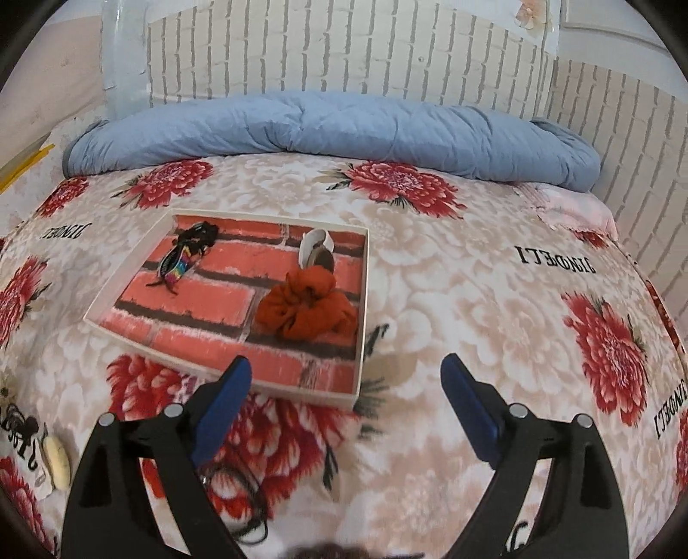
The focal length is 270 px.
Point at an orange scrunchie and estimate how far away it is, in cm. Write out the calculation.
Location: (299, 309)
Endpoints: (256, 310), (346, 298)
Size in the image = √((346 - 256)² + (310 - 298)²) = 91 px
Physical size ≈ 9.2 cm
Depth = focal length · physical size / size in the image = 270 · 9.2 / 91 = 27.3 cm
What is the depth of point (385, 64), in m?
0.76
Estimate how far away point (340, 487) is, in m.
0.17
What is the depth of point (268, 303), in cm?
25.9
